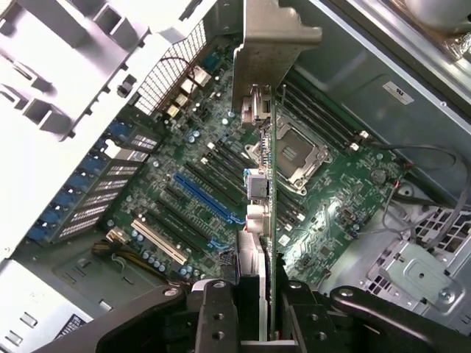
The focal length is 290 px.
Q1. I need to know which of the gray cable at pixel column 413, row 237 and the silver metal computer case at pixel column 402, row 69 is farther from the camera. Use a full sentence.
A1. Of the gray cable at pixel column 413, row 237 and the silver metal computer case at pixel column 402, row 69, the more distant from the viewpoint is the gray cable.

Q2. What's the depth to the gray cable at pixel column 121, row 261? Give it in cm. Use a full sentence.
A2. The gray cable at pixel column 121, row 261 is at a depth of 34.6 centimeters.

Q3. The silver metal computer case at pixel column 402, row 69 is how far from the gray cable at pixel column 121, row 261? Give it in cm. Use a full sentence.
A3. The silver metal computer case at pixel column 402, row 69 lies at a distance from the gray cable at pixel column 121, row 261 of about 35.1 centimeters.

